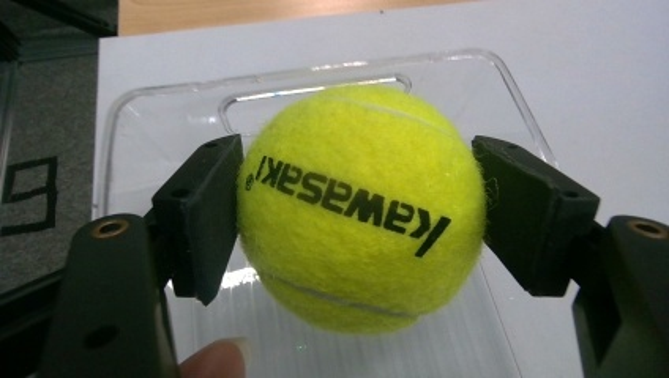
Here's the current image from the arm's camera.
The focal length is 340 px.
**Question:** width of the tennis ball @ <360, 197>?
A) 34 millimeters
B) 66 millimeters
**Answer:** B

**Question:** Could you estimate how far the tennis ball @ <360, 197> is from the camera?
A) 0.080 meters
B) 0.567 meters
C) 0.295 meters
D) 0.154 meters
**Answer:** A

